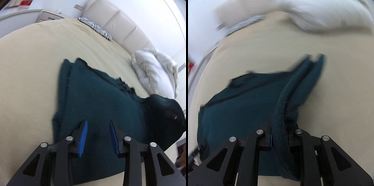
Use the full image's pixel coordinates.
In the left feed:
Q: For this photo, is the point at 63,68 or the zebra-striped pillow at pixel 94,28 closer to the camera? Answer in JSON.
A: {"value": "point at 63,68"}
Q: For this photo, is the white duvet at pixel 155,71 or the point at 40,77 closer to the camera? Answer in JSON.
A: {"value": "point at 40,77"}
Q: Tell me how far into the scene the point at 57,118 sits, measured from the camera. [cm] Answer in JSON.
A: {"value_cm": 11.9}
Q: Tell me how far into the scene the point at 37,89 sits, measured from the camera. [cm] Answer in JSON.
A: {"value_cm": 12.6}
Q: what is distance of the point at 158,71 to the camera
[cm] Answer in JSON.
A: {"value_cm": 54.7}
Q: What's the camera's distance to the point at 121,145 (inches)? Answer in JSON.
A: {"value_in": 2.6}
